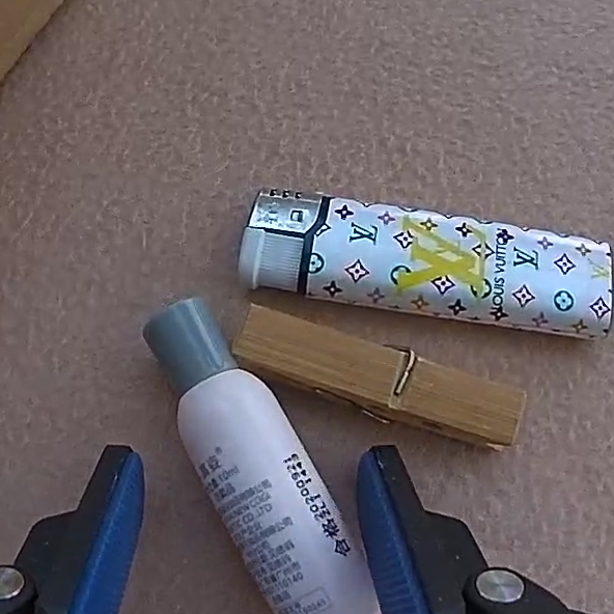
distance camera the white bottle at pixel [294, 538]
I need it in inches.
It's 4.2 in away.

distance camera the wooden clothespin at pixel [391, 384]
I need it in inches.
It's 4.6 in away.

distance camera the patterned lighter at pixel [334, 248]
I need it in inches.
It's 5.1 in away.

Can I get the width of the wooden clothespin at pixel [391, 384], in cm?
Close to 1.3 cm.

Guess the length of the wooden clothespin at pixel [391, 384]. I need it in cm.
Roughly 5.7 cm at its longest.

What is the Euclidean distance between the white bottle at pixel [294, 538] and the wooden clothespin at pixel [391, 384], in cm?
About 3.4 cm.

